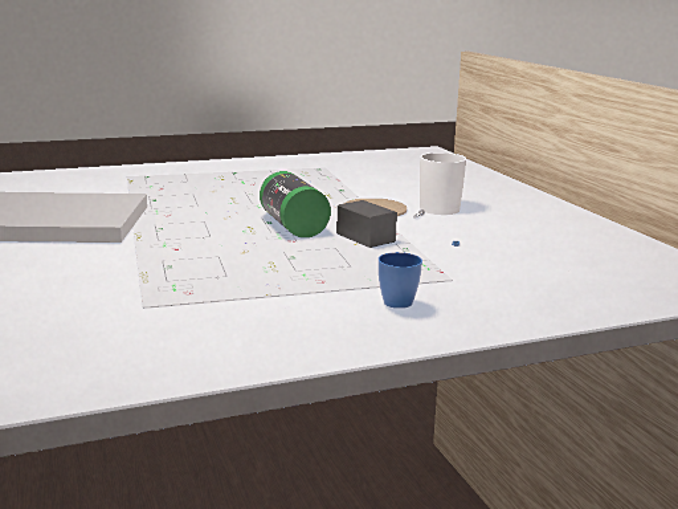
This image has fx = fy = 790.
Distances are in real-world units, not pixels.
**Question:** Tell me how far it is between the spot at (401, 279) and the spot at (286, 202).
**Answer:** 10.4 inches

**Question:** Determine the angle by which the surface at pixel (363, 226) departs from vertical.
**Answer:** 0 deg

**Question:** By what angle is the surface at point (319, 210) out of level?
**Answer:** 90 deg

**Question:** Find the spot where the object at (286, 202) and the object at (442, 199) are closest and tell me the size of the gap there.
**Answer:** 6.9 inches

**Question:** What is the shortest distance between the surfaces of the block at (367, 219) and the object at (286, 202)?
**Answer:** 0.4 inches

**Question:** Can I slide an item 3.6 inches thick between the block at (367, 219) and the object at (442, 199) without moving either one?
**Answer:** Yes

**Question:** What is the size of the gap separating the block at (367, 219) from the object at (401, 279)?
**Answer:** 6.0 inches

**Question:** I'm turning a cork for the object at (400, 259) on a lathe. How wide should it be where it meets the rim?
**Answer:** 1.8 inches

